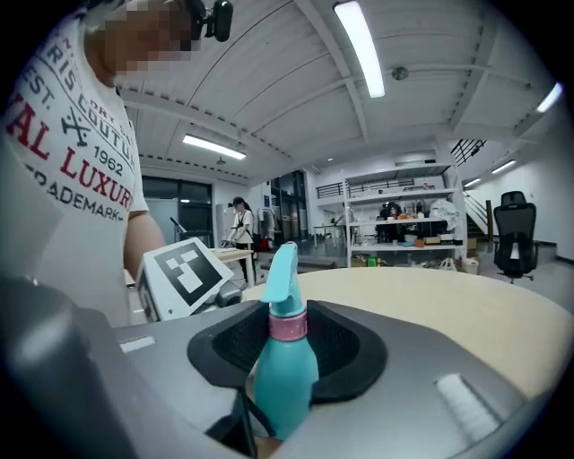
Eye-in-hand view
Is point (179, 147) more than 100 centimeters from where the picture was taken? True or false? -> true
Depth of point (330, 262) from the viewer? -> 290.5 centimeters
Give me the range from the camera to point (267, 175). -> 389.2 centimeters
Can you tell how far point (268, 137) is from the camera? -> 240.9 centimeters
